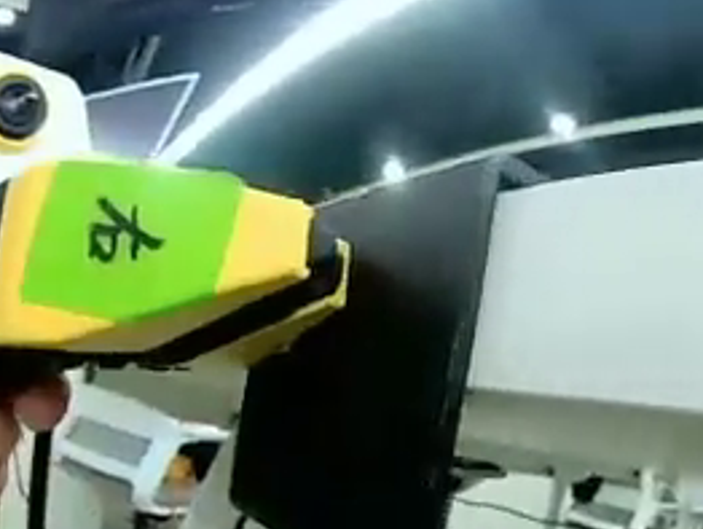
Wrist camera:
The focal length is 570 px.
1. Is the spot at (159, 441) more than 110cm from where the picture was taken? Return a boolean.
true
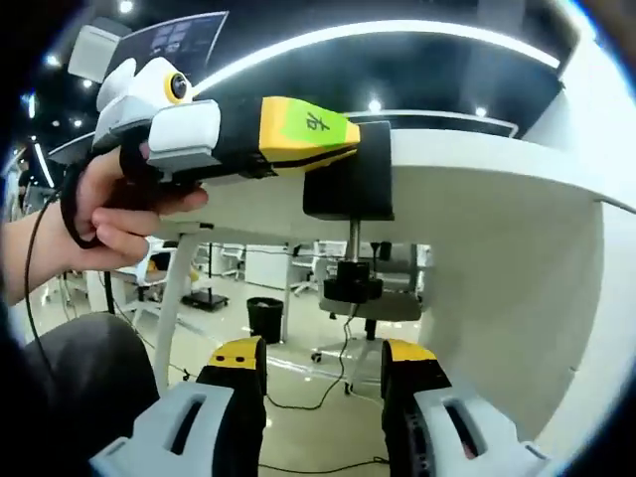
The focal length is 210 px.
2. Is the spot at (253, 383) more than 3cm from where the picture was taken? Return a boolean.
true
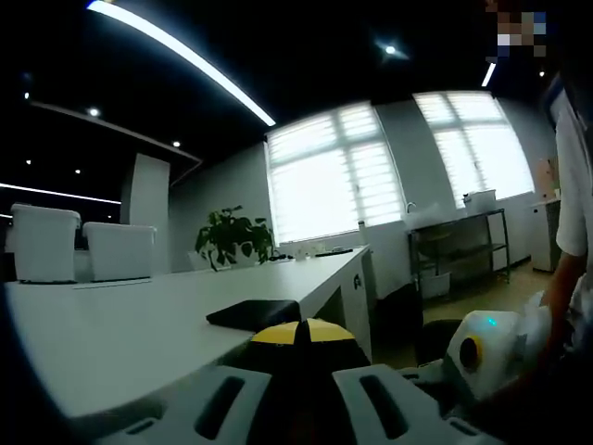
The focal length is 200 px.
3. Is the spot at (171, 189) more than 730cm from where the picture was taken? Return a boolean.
false
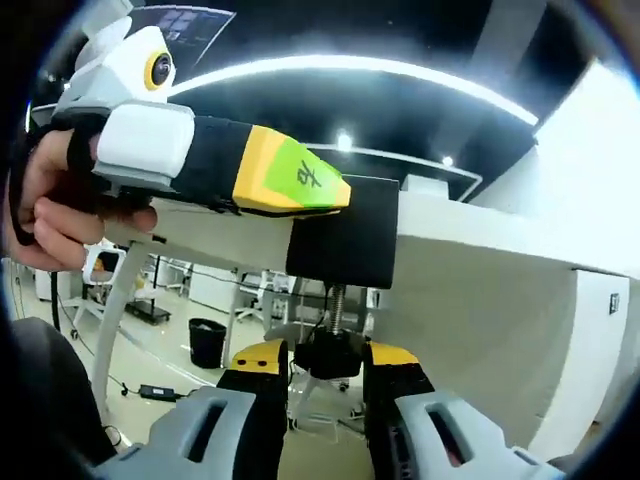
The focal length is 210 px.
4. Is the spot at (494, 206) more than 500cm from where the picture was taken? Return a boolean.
false
